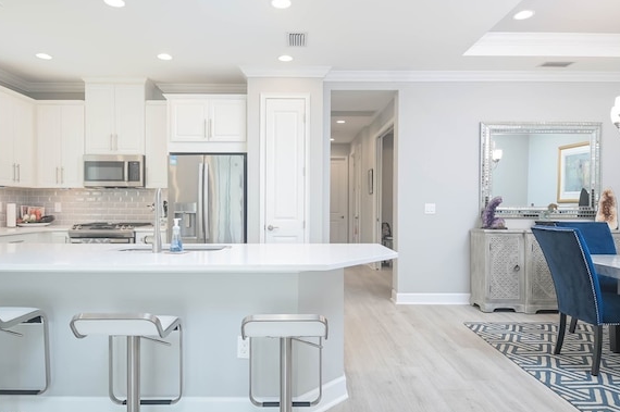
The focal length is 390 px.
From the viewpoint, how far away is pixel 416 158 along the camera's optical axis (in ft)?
15.1

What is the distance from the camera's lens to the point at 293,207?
4259 mm

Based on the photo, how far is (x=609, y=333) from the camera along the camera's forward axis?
3.28 m

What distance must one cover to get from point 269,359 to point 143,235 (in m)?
2.70

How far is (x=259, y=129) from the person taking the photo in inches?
166

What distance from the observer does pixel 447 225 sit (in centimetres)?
458

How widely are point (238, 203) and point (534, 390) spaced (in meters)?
2.98

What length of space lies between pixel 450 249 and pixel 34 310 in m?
3.99

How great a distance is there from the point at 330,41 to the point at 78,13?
6.65ft

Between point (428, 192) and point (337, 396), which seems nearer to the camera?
point (337, 396)

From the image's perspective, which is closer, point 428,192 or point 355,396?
point 355,396

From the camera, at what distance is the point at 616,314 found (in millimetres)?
2700

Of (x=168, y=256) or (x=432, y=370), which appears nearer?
(x=168, y=256)

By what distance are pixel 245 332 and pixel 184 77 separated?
3756 millimetres

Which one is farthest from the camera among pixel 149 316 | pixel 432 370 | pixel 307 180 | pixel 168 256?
pixel 307 180

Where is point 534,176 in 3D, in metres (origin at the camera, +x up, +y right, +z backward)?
(0.34, 2.58, -4.59)

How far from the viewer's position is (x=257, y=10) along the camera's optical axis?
2.91 m

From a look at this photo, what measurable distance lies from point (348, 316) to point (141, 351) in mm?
2401

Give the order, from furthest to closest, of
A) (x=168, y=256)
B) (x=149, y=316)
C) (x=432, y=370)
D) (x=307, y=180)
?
(x=307, y=180)
(x=432, y=370)
(x=168, y=256)
(x=149, y=316)

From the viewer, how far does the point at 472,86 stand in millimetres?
4564

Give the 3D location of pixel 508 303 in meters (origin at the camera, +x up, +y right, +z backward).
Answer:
(-1.04, 2.10, -4.25)

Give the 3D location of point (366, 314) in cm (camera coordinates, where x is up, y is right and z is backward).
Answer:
(-115, 59, -421)

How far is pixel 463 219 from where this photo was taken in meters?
4.58
